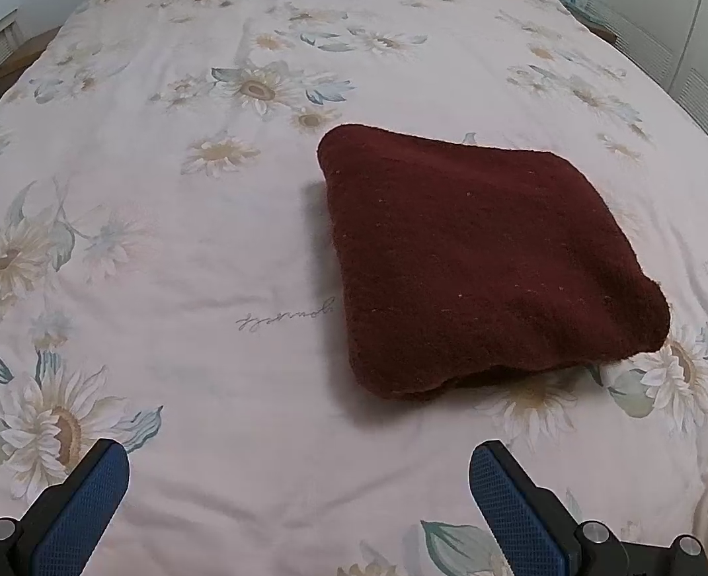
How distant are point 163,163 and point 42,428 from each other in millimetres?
304

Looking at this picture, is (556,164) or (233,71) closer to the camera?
(556,164)

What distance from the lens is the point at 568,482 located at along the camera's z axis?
24.9cm

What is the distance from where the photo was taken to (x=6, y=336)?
26.9 centimetres

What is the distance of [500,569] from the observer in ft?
0.70

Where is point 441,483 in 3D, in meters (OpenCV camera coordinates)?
(0.062, 0.128, 0.246)

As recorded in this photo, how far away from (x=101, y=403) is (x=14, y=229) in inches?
10.72

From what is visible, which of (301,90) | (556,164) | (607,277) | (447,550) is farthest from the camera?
(301,90)

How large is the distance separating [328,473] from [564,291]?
0.669 ft

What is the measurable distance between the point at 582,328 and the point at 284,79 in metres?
0.49

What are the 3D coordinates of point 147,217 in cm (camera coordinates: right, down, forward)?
(-19.8, -7.3, 35.5)

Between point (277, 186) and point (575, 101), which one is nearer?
point (277, 186)

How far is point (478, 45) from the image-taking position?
65.7cm

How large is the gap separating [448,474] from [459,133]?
378 millimetres

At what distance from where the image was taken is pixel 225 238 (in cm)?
34.4

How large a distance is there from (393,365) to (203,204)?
0.806ft

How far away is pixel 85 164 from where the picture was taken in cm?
40.6

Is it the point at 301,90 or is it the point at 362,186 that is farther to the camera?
the point at 301,90

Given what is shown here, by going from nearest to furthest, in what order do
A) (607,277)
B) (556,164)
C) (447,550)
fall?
(447,550) < (607,277) < (556,164)

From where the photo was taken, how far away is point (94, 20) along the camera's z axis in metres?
0.78

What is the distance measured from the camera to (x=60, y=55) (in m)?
0.67

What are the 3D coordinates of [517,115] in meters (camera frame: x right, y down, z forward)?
(0.235, -0.242, 0.503)

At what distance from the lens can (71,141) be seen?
43.8 cm
